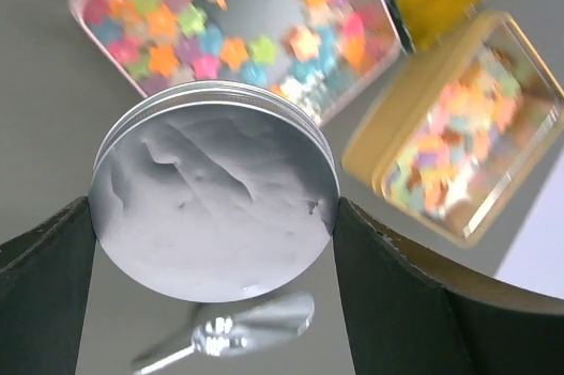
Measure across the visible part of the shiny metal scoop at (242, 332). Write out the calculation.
Physical span ≈ 18.7 cm
Edge pixels: (131, 367), (314, 310)
Span in pixels = √((314 - 131)² + (367 - 310)²) = 192 px
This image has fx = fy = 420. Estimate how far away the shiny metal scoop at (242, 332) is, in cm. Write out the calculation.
Depth = focal length · physical span / span in pixels = 420 · 18.7 / 192 = 40.9 cm
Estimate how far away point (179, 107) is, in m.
0.122
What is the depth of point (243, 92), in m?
0.128
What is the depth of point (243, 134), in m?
0.126
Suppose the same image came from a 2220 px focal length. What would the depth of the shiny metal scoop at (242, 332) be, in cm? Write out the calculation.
Depth = focal length · physical span / span in pixels = 2220 · 18.7 / 192 = 216.2 cm
